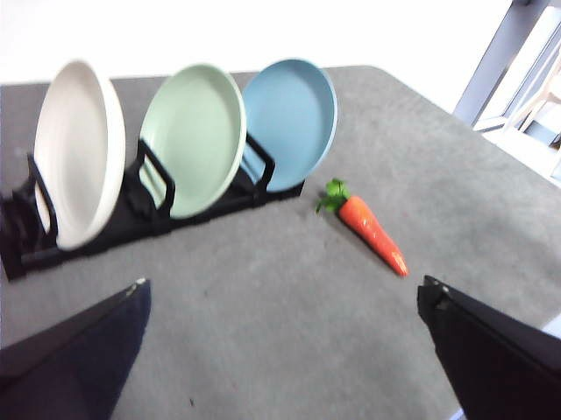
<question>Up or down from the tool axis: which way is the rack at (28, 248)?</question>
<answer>Down.</answer>
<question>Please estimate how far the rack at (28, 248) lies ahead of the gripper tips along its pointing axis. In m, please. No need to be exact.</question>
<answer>0.29 m.</answer>
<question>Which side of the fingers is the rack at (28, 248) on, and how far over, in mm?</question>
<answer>281 mm left.</answer>
